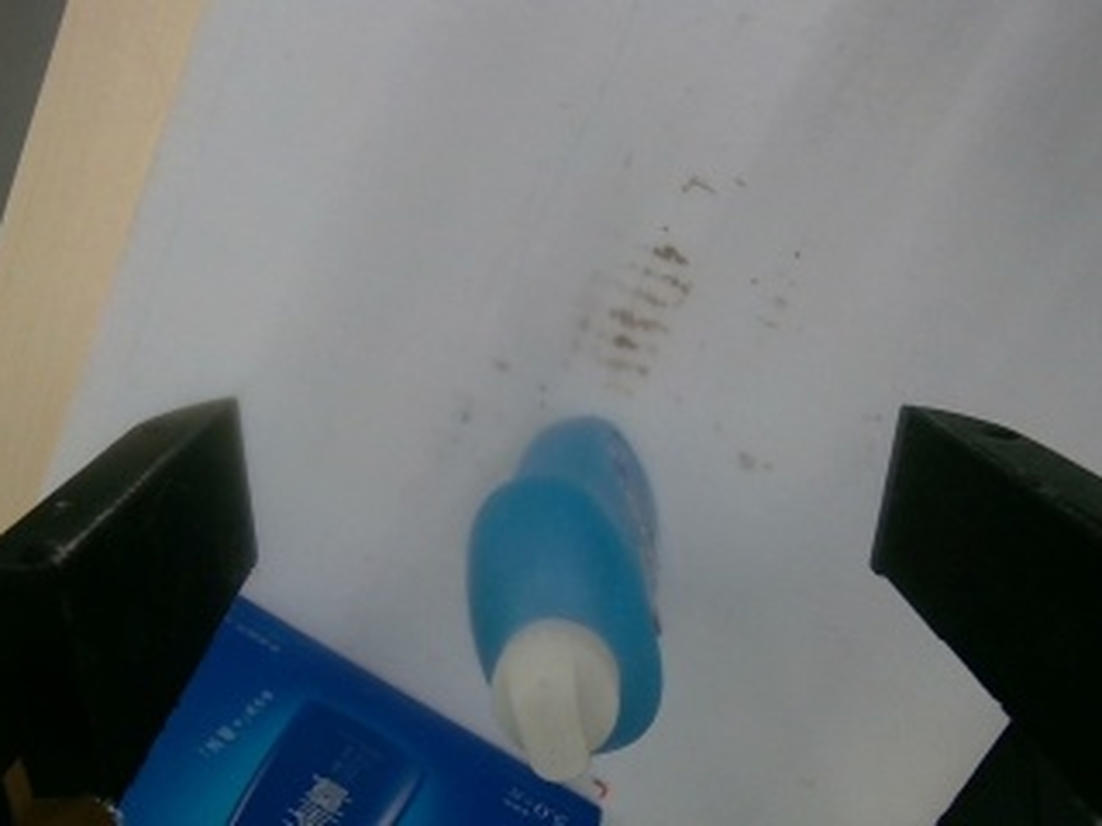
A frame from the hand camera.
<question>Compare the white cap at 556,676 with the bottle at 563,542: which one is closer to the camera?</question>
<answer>The closer one is the white cap.</answer>
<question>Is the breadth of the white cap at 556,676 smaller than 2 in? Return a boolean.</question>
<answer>True</answer>
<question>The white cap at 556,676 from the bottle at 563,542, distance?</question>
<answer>I get 4.3 cm.</answer>
